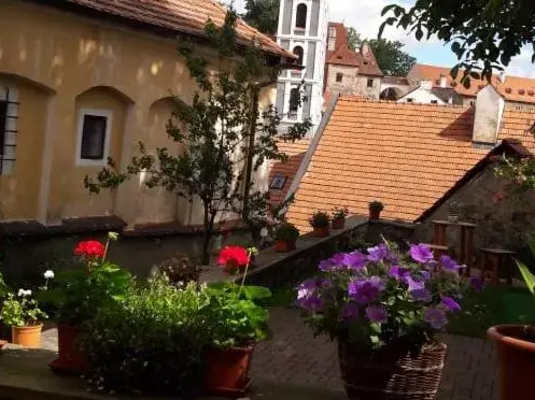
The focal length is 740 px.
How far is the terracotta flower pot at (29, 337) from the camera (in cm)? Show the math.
Edge pixels: (11, 335), (42, 335)
Real span: about 22.6 cm
Span in pixels = 42 - 11 = 31 px
Depth = focal length * real span / span in pixels = 740 * 22.6 / 31 = 539.5 cm
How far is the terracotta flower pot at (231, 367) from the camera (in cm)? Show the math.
Edge pixels: (229, 346), (229, 396)
Real span: about 21.9 cm
Span in pixels = 396 - 346 = 50 px
Depth = focal length * real span / span in pixels = 740 * 21.9 / 50 = 324.1 cm
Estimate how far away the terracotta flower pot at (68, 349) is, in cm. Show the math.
Edge pixels: (68, 323), (68, 375)
Real span: about 24.1 cm
Span in pixels = 375 - 323 = 52 px
Depth = focal length * real span / span in pixels = 740 * 24.1 / 52 = 343.0 cm
